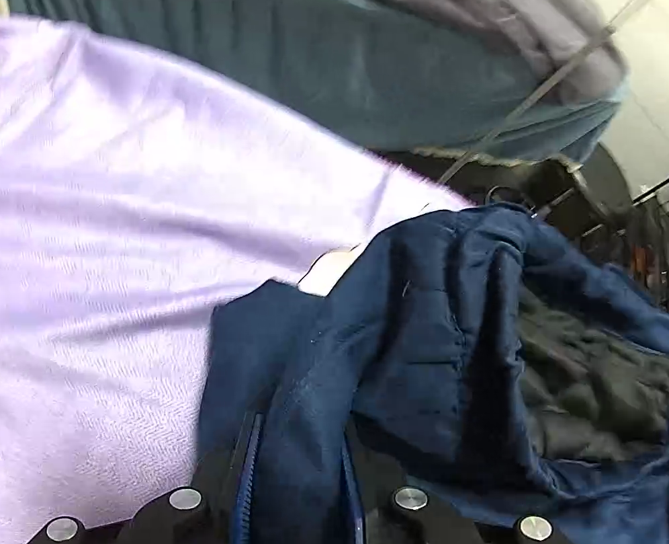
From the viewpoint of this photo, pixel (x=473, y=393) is 115 millimetres away.
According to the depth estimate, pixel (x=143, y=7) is 682 millimetres from the camera.
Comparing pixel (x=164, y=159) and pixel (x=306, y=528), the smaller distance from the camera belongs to pixel (x=306, y=528).
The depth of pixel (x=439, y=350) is 117 millimetres.
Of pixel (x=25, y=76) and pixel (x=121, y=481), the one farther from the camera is pixel (x=25, y=76).
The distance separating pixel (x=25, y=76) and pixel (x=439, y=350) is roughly 320 millimetres.
